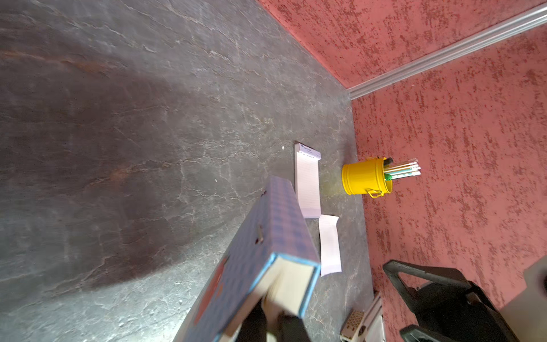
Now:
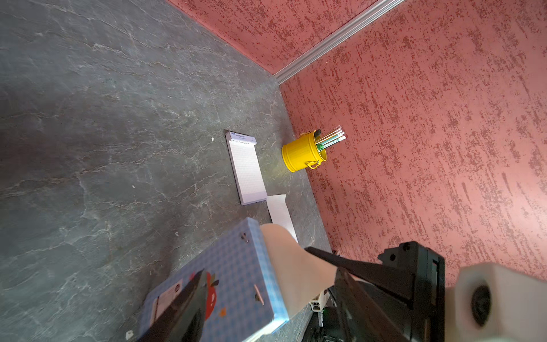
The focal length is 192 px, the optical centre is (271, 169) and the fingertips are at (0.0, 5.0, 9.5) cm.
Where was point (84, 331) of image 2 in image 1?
[162, 297]
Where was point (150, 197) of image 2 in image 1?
[226, 193]
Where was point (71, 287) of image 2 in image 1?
[161, 256]
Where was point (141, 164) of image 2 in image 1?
[225, 161]
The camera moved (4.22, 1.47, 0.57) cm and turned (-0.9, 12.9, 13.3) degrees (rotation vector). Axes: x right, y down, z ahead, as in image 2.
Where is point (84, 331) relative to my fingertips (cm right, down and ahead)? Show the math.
Match in image 1: (162, 297)
Lens distortion: small
With the camera's turn undone = (162, 297) rotated by (0.9, -12.9, -13.3) degrees = (137, 342)
Shift in x = 137 - 84 = 53 px
Pixels from centre = 137 - 271 = -134 px
Depth = (focal length * move right - pixels from centre * move ahead) / shift = (192 * 4.22 - (-134) * 0.57) / 53 = (810.24 - (-76.38)) / 53 = 886.62 / 53 = 16.7 cm
Right of the camera: about -16.3 cm
Down from the camera: about 13.2 cm
From the fingertips = (right, down, depth) - fingertips = (-16.3, 13.2, 16.7) - (0.0, 5.0, 9.5) = (-16.3, 8.2, 7.2) cm
Between the fingers? no
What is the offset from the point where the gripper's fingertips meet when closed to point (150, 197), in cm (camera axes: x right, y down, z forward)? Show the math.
Match in image 1: (226, 193)
Lens distortion: small
With the camera's turn undone = (226, 193) rotated by (0.9, -12.9, -13.3) degrees = (185, 207)
Shift in x = 185 - 150 = 35 px
Pixels from centre = 185 - 271 = -86 px
Depth = (focal length * move right - pixels from centre * move ahead) / shift = (192 * 4.22 - (-86) * 0.57) / 35 = (810.24 - (-49.02)) / 35 = 859.26 / 35 = 24.6 cm
Right of the camera: about -15.6 cm
Down from the camera: about 3.4 cm
From the fingertips = (right, down, depth) - fingertips = (-15.6, 3.4, 24.6) - (0.0, 5.0, 9.5) = (-15.6, -1.6, 15.1) cm
Between the fingers? no
